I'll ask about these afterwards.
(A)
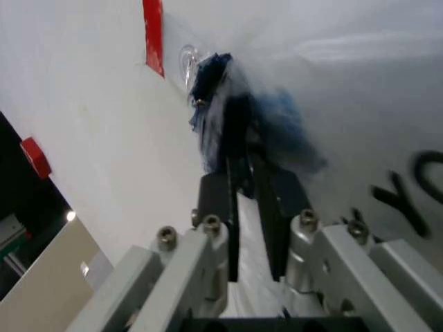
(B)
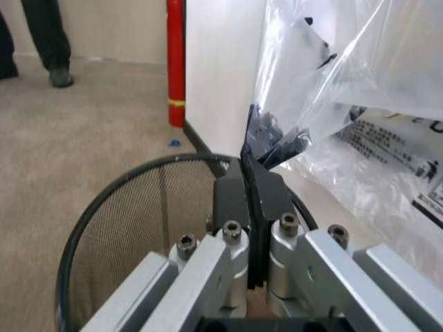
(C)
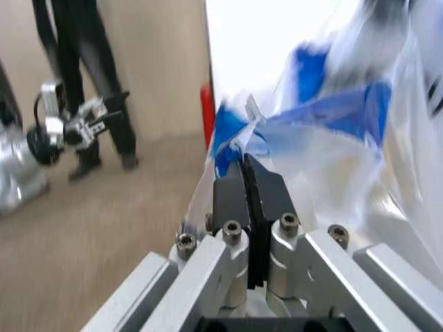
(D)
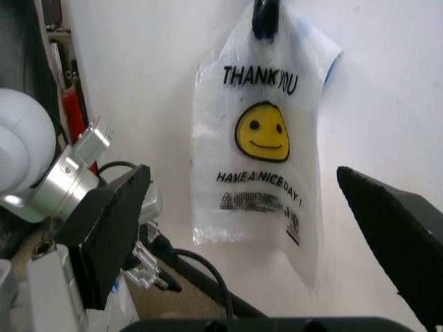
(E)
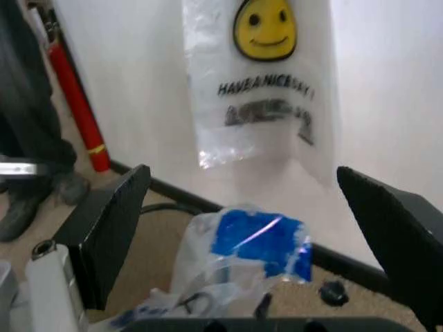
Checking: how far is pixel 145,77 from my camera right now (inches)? 25.0in
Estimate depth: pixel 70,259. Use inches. 2.6in
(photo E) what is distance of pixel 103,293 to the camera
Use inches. 2.9in
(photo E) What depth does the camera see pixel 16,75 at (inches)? 25.9in
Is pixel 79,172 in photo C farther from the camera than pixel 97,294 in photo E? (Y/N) Y
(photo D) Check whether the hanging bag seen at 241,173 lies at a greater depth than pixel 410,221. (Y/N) Y
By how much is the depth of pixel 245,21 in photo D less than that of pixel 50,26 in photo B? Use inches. 32.1in
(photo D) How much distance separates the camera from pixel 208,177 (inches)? 18.2in
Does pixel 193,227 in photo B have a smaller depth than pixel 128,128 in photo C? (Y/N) Y
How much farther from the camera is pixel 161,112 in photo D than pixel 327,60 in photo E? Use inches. 12.7in
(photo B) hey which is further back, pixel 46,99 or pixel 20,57 Pixel 20,57
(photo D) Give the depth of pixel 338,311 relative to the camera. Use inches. 17.3in
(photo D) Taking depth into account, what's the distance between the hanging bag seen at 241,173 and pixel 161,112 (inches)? 11.5in
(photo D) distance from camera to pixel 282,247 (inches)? 18.3in
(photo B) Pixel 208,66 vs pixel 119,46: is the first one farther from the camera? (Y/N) N
